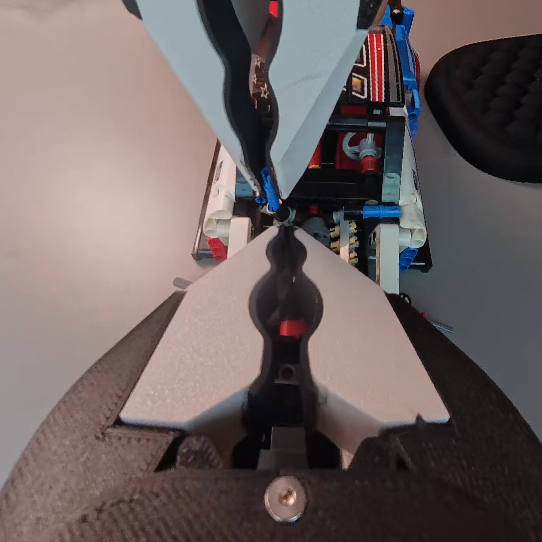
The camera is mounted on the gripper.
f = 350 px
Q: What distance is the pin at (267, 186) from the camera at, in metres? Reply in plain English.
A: In this image, the depth of the pin at (267, 186) is roughly 0.13 metres.
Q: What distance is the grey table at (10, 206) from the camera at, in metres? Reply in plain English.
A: In this image, the depth of the grey table at (10, 206) is roughly 0.22 metres.
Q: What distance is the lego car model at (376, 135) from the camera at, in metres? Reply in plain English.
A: In this image, the depth of the lego car model at (376, 135) is roughly 0.16 metres.
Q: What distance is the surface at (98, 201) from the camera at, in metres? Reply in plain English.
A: In this image, the depth of the surface at (98, 201) is roughly 0.22 metres.
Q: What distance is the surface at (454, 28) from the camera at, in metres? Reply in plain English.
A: In this image, the depth of the surface at (454, 28) is roughly 0.29 metres.
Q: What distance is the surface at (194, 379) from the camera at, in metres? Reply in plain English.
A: In this image, the depth of the surface at (194, 379) is roughly 0.07 metres.
